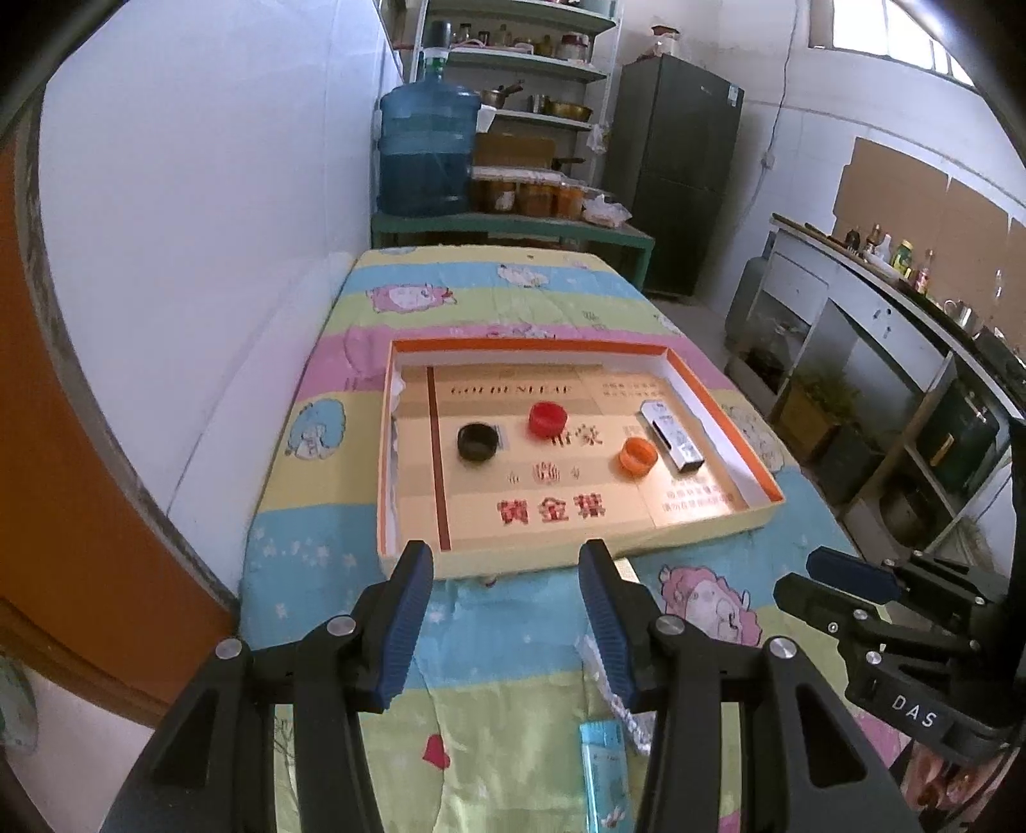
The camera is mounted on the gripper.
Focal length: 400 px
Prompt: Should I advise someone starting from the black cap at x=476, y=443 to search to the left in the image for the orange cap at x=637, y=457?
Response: No

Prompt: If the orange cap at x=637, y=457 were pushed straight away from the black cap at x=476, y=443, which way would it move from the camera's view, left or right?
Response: Right

